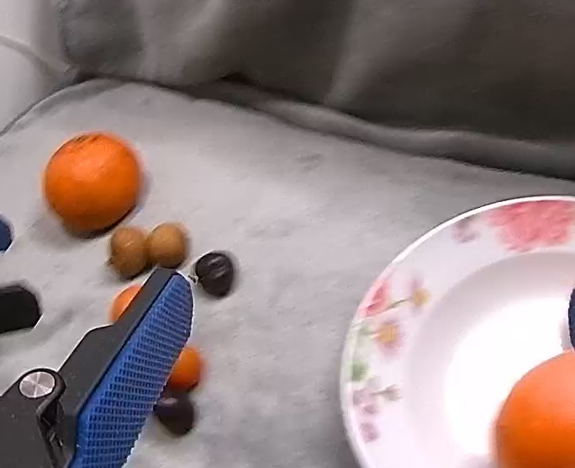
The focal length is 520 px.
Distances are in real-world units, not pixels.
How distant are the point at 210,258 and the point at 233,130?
144mm

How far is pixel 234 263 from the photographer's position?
30.4 cm

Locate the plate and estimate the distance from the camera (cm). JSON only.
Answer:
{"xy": [458, 348], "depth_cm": 22.8}

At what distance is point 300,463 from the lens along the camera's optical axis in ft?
0.70

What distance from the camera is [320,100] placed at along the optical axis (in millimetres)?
387

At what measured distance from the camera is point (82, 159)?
1.082ft

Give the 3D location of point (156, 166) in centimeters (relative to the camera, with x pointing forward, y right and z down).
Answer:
(38.7, -10.1, -4.9)

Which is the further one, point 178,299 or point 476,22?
point 476,22

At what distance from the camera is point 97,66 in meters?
0.48

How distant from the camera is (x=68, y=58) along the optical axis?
46.6cm

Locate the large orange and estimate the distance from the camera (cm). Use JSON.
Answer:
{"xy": [567, 440], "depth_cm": 13.7}

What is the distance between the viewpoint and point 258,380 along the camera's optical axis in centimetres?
24.9

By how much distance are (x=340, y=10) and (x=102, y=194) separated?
198 millimetres

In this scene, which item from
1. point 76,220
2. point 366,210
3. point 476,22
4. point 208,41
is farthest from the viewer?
point 208,41

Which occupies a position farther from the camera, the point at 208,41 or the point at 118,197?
the point at 208,41

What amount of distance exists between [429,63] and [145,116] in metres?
0.26

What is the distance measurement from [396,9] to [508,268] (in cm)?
16.1

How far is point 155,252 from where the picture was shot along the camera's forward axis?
30.5cm

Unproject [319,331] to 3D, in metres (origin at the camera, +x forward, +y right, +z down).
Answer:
(0.260, 0.015, 0.049)
